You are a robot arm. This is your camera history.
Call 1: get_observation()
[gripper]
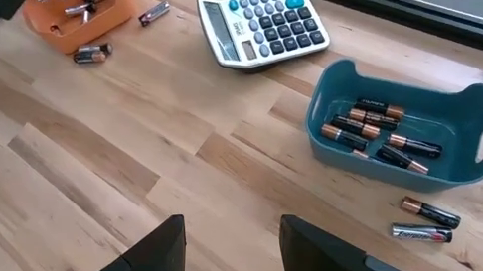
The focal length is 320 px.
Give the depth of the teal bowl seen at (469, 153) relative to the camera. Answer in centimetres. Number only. 30.1
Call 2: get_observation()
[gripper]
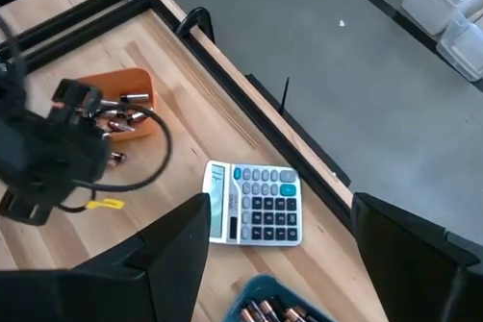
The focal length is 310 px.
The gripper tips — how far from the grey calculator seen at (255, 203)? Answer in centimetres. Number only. 35.2
